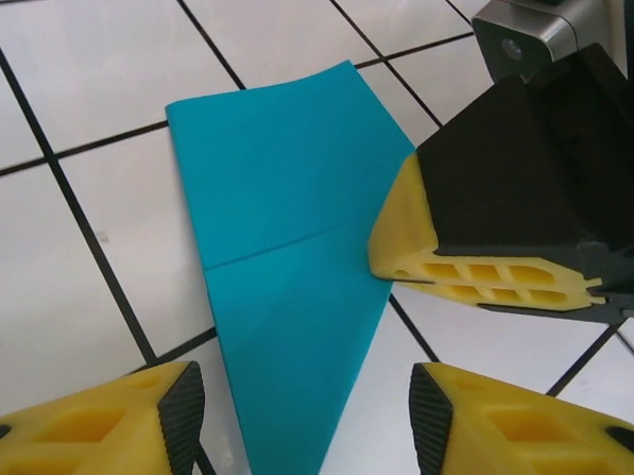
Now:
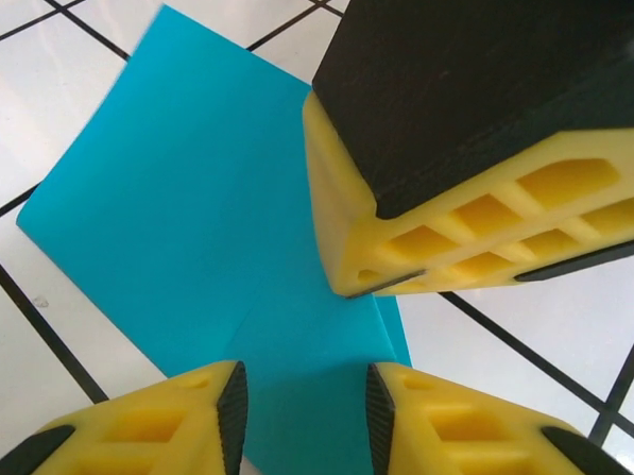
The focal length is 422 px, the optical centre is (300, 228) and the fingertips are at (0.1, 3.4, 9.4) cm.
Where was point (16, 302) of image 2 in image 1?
[83, 231]
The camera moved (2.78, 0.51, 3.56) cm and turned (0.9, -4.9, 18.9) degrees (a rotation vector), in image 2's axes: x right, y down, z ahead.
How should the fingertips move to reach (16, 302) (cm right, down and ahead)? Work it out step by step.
Match in image 1: (83, 231)
Lens distortion: small
Corrected for the turn = (83, 231) rotated by (-0.9, 4.9, -18.9) degrees = (139, 299)
Parallax in x = 139 - 16 = 123 px
Pixels from centre = 139 - 300 = -161 px
Depth = (focal length × move right - pixels from centre × move ahead) / parallax = (422 × 2.78 - (-161) × 3.56) / 123 = (1173.16 - (-573.16)) / 123 = 1746.32 / 123 = 14.2 cm
Right of the camera = (x - centre x) × depth / focal length = (16 - 300) × 14.2 / 422 = -9.6 cm
Down from the camera = (y - centre y) × depth / focal length = (302 - 228) × 14.2 / 422 = 2.5 cm
From the fingertips = (right, down, depth) - fingertips = (-9.6, 2.5, 14.2) - (0.1, 3.4, 9.4) = (-9.7, -0.9, 4.8) cm
Between the fingers? no
